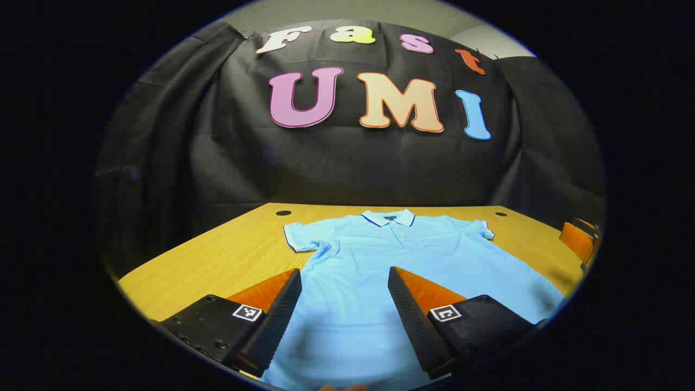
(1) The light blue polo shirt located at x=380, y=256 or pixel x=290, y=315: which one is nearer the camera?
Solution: Pixel x=290, y=315 is the nearer one.
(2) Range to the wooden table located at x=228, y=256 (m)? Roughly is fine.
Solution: 0.26 m.
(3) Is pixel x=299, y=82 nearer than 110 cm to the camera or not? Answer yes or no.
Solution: Yes.
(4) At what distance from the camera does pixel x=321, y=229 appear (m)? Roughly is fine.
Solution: Estimated at 0.42 m.
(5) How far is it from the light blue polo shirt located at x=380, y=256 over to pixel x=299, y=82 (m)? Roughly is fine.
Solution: ~0.77 m
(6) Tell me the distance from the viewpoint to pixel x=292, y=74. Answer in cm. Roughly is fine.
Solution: Close to 54 cm.
